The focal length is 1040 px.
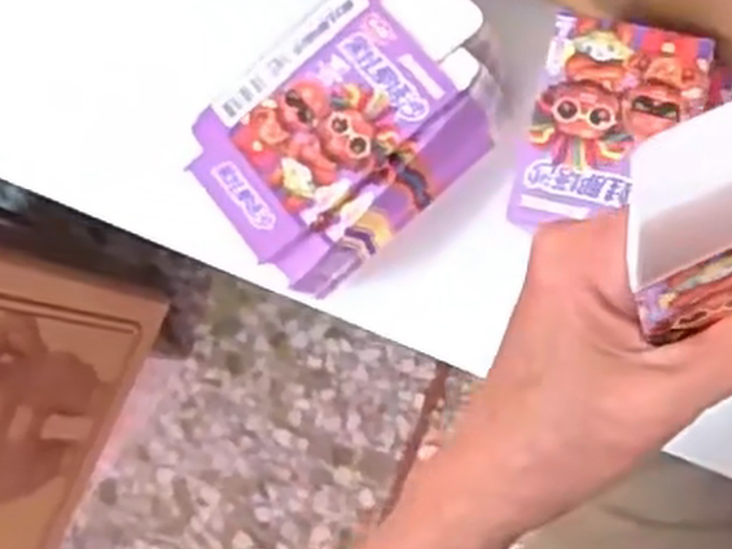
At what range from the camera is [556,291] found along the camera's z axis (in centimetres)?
28.5

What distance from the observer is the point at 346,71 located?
0.469 m

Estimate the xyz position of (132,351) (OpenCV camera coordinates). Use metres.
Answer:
(-0.216, 0.076, 1.047)

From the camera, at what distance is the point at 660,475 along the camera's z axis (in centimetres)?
53.0

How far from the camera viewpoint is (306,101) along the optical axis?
475mm

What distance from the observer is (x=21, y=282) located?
2.914ft

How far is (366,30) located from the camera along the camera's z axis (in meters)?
0.472

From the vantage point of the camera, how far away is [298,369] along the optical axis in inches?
47.25

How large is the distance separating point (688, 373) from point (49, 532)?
89.1 cm

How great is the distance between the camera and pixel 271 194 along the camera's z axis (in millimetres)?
467

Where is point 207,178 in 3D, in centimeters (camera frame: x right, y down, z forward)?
(-6.7, -4.2, 48.4)

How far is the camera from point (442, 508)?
0.303 m

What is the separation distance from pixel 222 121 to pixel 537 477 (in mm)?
265

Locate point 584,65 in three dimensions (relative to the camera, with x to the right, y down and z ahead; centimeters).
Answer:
(9.2, -8.6, 42.2)

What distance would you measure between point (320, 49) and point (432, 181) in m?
0.077
